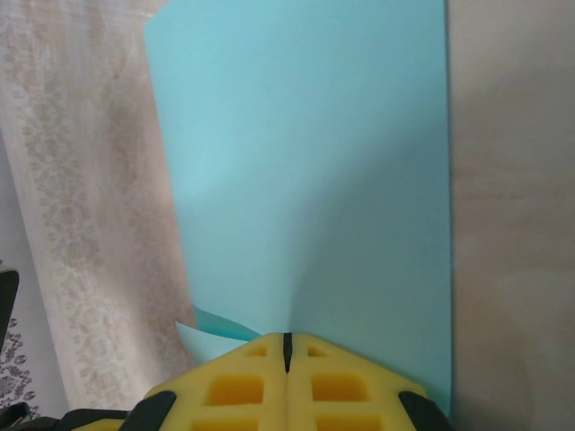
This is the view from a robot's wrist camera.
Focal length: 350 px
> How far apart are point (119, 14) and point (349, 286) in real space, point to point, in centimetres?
14.1 cm
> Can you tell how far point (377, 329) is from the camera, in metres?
0.074 m
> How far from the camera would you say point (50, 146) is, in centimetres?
28.2 cm
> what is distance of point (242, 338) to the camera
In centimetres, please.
11.6 cm
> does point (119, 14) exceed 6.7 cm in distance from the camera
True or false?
true
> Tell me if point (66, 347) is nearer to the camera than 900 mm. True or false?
true
